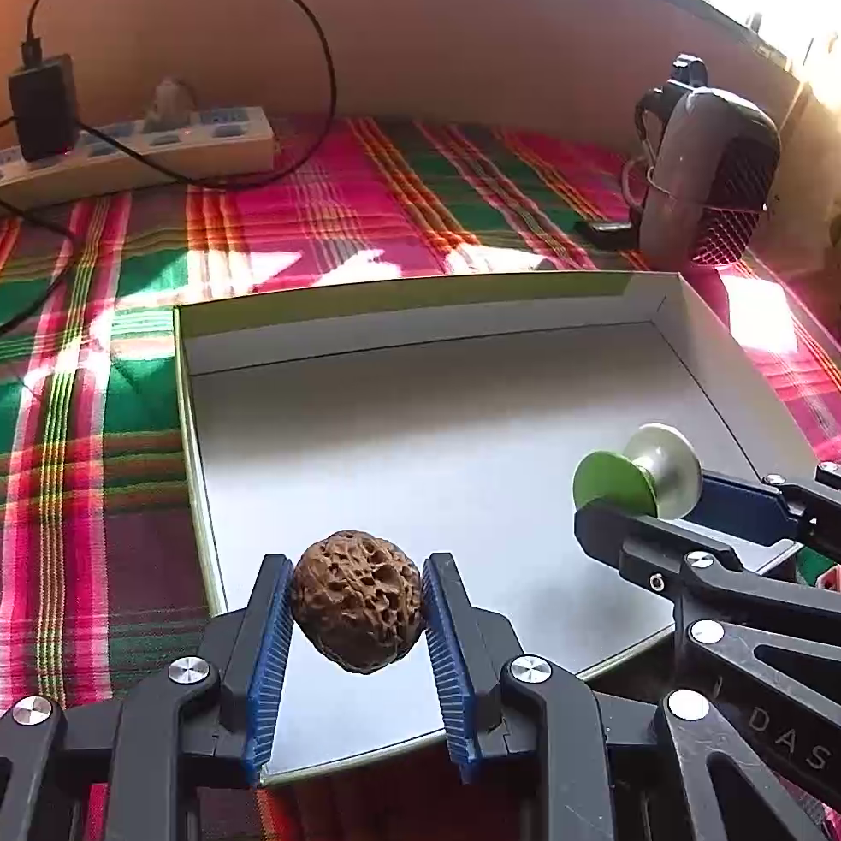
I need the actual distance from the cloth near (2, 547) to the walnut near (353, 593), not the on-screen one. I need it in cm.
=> 12.5 centimetres
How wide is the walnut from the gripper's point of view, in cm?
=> 2.7 centimetres
